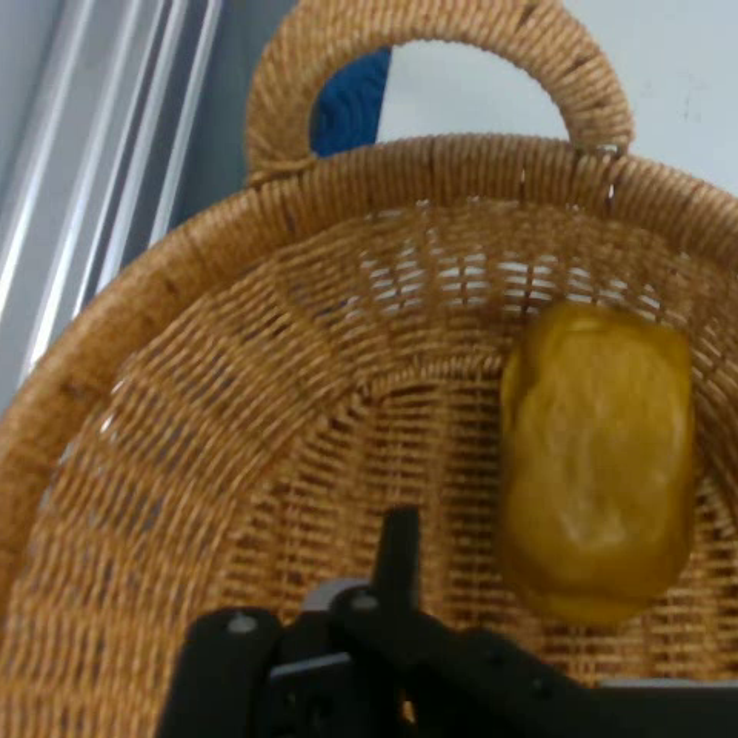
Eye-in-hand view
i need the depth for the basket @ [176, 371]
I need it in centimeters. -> 29.1 cm
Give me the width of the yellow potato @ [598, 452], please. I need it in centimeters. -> 5.2 cm
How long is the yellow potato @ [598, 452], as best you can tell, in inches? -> 3.5 in
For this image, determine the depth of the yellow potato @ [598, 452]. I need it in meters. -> 0.246 m
